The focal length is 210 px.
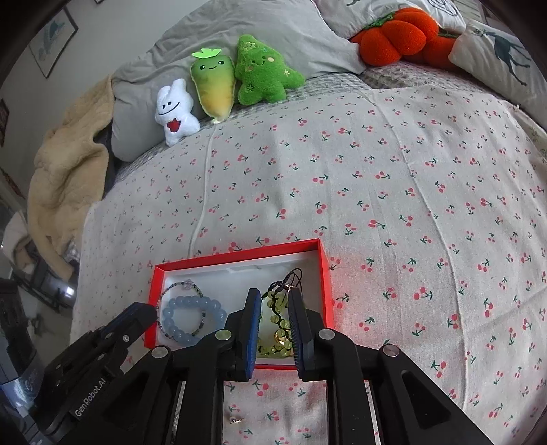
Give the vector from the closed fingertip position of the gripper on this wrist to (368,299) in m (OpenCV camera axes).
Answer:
(0.082, 0.015, 0.040)

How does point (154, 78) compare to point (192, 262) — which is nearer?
point (192, 262)

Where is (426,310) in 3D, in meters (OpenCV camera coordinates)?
(0.132, 0.061, 0.141)

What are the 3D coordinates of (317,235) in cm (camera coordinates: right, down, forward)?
(4.5, -0.5, 21.6)

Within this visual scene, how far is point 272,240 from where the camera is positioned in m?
0.229

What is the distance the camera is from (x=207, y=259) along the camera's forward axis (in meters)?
0.187

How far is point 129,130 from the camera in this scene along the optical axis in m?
0.517

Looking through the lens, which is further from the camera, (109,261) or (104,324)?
(109,261)

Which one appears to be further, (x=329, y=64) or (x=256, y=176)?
(x=329, y=64)

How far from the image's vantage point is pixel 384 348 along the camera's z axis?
2.62 inches

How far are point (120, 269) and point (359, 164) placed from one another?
1.438 ft

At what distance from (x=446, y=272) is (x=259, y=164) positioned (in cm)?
26.9

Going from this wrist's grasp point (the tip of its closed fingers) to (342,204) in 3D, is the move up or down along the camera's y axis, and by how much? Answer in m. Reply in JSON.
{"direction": "up", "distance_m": 0.078}

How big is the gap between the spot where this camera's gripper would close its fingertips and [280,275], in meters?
0.042

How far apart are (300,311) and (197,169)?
32.1cm

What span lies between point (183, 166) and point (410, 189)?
1.207ft

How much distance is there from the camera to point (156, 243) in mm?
306

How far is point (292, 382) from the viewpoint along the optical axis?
154mm

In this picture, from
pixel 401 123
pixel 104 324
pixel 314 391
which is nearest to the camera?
pixel 314 391

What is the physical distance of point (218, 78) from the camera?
1.255 ft

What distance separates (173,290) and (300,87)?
1.771ft

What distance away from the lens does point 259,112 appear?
352 millimetres

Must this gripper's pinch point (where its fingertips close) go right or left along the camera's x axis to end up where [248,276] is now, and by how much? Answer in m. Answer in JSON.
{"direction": "left", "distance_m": 0.024}

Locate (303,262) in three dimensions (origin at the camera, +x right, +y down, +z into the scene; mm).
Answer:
(23, 17, 164)

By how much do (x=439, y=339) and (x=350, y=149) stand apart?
24.6 cm

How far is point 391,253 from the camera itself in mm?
177

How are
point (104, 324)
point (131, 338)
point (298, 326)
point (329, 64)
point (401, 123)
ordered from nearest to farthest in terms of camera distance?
point (298, 326), point (131, 338), point (401, 123), point (104, 324), point (329, 64)
